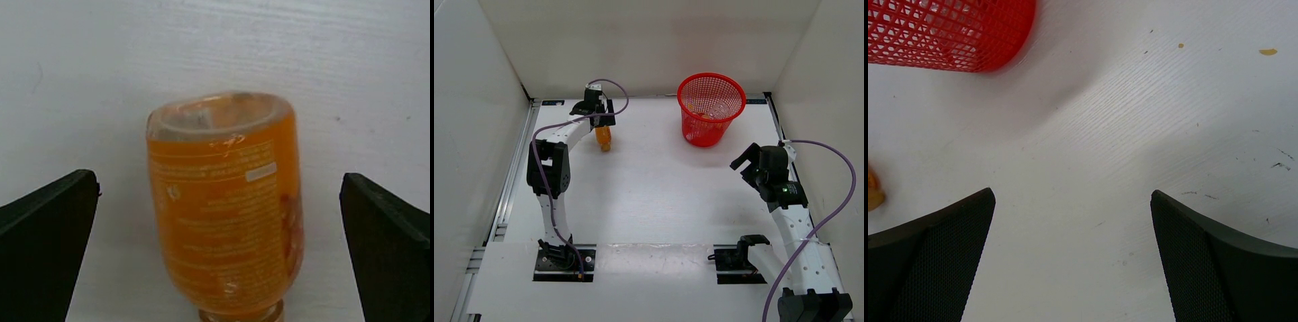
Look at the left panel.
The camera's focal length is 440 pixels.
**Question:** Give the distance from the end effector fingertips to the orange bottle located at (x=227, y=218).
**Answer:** 0.7 inches

